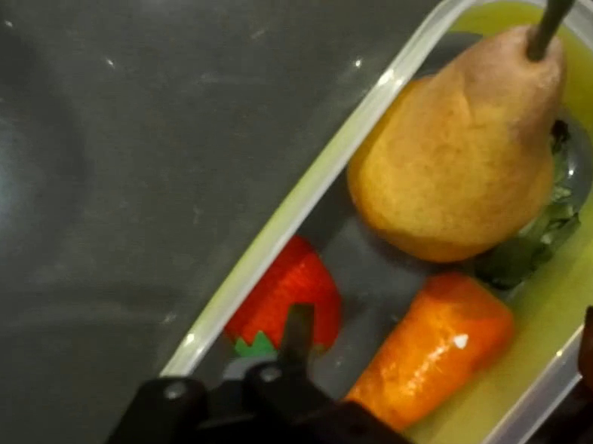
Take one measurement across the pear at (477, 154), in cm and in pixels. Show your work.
Real size: about 5.8 cm
Edge pixels: (429, 76), (521, 227)
Size in the image = sqrt((521 - 429)^2 + (227 - 76)^2) = 177 px
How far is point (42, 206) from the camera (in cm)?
21.3
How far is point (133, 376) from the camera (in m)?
0.24
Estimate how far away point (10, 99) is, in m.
0.20
